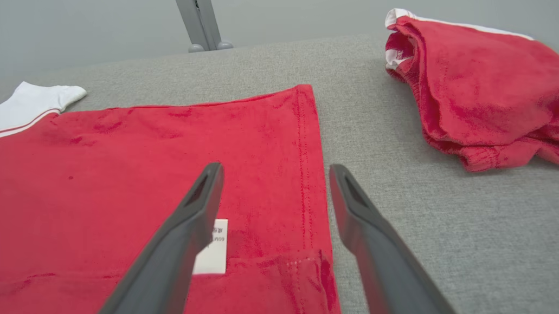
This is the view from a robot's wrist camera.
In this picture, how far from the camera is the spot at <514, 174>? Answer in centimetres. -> Close to 19.6 cm.
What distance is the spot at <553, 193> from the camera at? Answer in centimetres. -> Roughly 18.5 cm from the viewpoint.
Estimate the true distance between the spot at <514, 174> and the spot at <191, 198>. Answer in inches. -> Best guess: 8.8 in.
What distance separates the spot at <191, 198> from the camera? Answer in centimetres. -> It's roughly 8.7 cm from the lens.
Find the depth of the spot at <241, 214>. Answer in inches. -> About 7.3 in from the camera.
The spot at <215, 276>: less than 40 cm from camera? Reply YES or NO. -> YES
